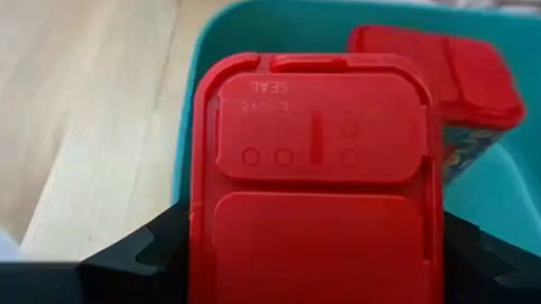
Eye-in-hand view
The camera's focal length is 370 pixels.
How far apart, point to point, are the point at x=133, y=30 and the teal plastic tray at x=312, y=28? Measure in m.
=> Approx. 0.151 meters
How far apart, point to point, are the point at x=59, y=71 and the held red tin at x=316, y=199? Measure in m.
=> Approx. 0.228 meters
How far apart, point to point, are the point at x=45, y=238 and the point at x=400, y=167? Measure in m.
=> Approx. 0.176 meters
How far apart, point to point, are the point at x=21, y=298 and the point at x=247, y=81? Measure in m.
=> Approx. 0.047 meters
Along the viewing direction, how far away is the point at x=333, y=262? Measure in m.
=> Approx. 0.064 meters
